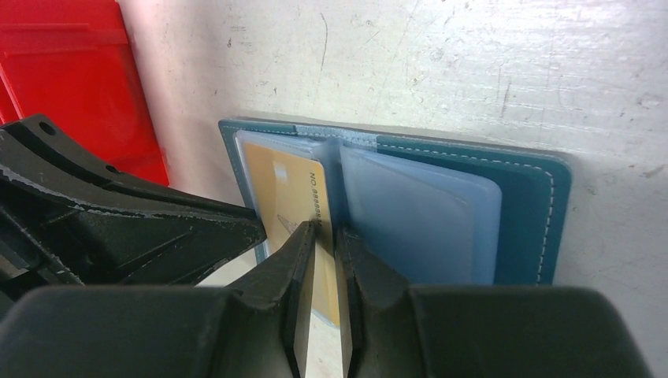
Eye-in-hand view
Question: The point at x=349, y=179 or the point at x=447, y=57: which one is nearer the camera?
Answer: It's the point at x=447, y=57.

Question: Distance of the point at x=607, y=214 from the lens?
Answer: Estimated at 8.4 cm.

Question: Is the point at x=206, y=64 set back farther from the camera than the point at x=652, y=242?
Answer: Yes

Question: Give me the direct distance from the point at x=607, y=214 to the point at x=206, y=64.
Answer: 19.0 cm

